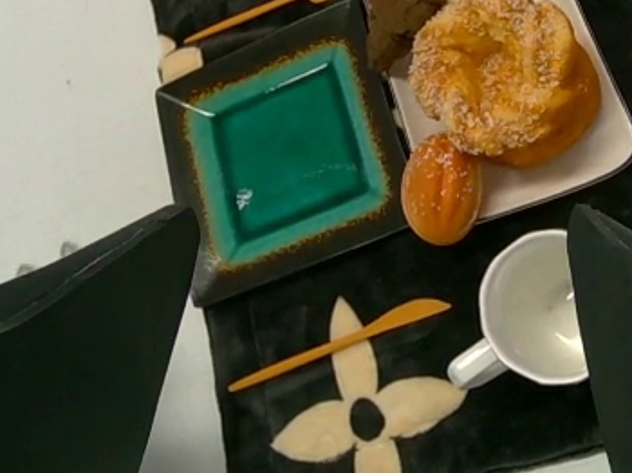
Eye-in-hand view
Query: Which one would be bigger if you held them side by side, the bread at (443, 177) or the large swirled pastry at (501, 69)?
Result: The large swirled pastry
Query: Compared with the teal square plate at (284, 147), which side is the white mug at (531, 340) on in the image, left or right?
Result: Right
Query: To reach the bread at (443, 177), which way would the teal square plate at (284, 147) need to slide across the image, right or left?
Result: Right
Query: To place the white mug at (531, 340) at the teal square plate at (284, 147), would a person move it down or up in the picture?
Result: Up
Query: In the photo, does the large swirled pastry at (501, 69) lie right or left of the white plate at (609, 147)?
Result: Left
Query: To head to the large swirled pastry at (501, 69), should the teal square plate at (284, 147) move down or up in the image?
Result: Up
